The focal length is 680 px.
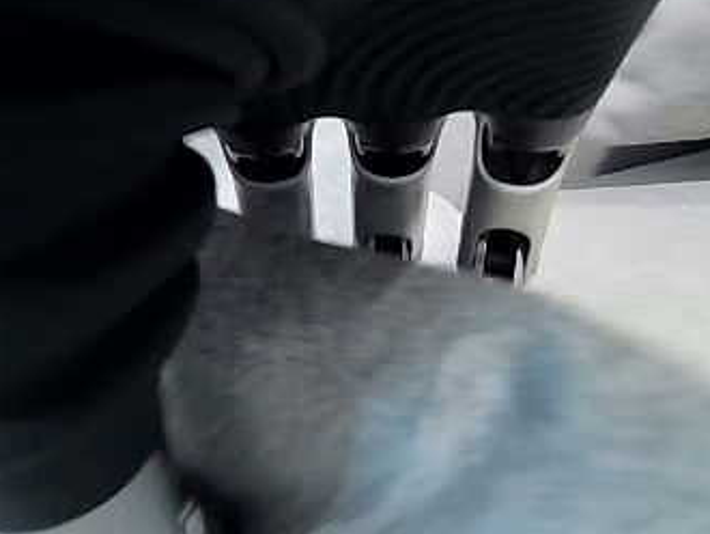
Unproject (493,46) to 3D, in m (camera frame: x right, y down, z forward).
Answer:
(0.018, -0.029, 0.093)

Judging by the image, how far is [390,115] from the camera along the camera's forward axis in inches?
4.20

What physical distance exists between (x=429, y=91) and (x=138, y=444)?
2.50 inches

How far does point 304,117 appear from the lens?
107 millimetres

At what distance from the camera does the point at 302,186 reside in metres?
0.142

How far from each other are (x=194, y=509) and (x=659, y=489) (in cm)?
7.2

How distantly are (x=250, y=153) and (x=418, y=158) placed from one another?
0.033 metres

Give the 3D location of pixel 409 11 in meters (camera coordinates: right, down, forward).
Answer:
(0.007, -0.031, 0.086)

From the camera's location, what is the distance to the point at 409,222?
0.154 metres

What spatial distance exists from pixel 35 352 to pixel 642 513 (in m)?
0.089

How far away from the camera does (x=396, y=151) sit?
131 mm

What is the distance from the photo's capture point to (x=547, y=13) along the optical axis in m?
0.087

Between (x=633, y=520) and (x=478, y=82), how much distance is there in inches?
2.72

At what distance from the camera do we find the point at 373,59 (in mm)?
94

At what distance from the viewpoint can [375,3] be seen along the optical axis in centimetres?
8.4

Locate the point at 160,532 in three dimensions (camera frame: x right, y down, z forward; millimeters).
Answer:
(-27, 37, 93)

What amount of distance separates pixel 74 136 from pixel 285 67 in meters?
0.032

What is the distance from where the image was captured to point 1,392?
0.203ft
